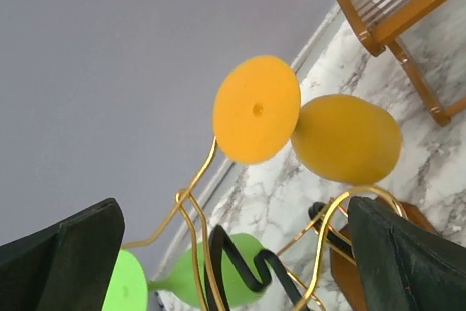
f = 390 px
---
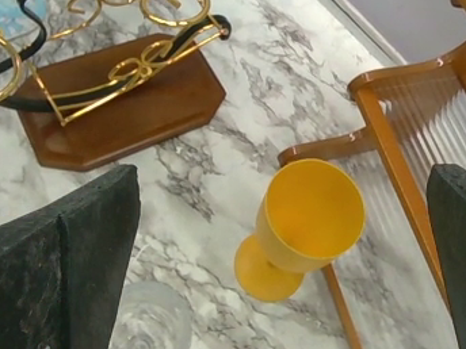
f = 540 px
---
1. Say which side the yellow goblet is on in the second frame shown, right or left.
right
